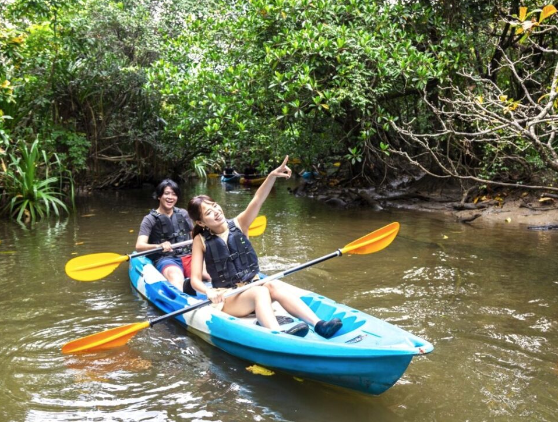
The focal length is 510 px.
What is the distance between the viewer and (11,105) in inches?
341

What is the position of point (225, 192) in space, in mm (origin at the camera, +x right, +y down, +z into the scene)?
(-1637, -566, 15581)

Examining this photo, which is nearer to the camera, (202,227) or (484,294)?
(202,227)

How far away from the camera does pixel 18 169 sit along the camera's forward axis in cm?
826

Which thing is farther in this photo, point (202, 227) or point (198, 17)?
point (198, 17)

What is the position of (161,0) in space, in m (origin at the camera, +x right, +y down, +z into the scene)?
(-2.66, -4.74, 11.58)

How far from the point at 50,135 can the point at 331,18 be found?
628 centimetres

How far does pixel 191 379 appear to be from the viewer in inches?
120

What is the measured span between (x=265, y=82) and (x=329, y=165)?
525cm

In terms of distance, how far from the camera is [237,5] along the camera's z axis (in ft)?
30.3

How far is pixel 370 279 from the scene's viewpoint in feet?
16.8

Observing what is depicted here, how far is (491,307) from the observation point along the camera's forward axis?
13.8 ft

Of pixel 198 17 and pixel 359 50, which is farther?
pixel 198 17

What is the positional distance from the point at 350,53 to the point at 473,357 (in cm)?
550

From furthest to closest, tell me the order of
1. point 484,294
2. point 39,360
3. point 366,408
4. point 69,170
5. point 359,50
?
point 69,170 > point 359,50 > point 484,294 > point 39,360 > point 366,408

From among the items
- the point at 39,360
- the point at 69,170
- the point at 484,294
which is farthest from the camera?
the point at 69,170

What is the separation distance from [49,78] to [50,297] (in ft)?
22.6

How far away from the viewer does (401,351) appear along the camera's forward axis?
2382 mm

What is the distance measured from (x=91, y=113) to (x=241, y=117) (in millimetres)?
5271

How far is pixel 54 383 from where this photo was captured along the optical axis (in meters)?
3.02

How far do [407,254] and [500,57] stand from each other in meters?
4.95

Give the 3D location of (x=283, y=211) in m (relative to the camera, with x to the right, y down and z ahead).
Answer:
(0.09, 0.00, 10.39)

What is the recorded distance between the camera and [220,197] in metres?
13.9
